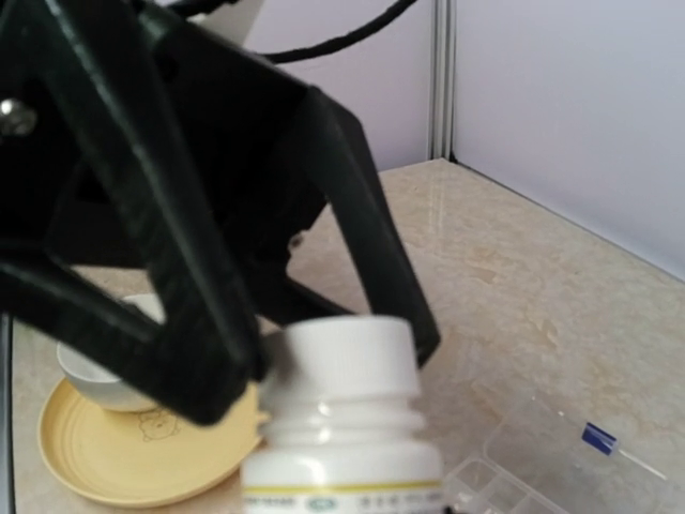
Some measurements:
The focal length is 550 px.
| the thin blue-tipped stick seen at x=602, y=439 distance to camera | 0.370 metres. |
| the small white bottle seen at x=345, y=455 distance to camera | 0.073 metres. |
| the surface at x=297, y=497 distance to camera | 0.073 metres. |
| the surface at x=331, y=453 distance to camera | 0.074 metres. |
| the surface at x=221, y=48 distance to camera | 0.122 metres. |
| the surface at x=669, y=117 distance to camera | 0.577 metres. |
